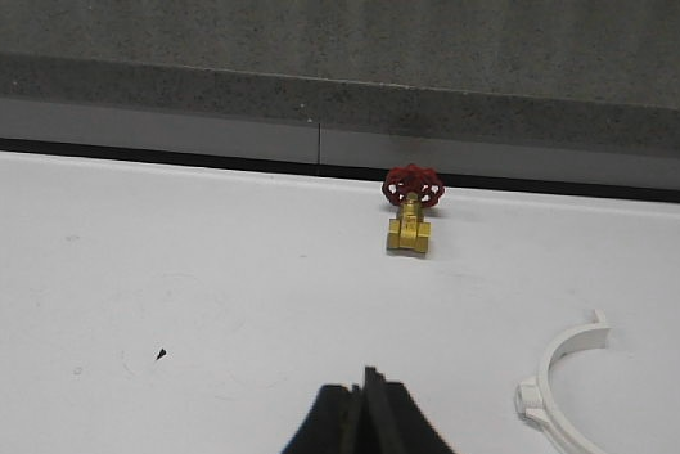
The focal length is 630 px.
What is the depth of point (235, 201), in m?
0.557
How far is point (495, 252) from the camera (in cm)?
52.2
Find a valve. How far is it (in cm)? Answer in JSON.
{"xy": [414, 189], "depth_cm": 53.1}
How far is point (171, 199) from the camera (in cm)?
55.1
